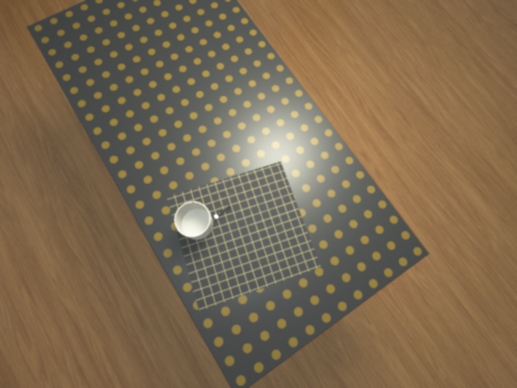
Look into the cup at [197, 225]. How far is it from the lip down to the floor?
0.067 meters.

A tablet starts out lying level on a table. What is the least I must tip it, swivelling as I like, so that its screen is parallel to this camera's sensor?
15°.

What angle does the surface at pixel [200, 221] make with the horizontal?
0°.

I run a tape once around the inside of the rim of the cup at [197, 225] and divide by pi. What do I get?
0.075 meters.

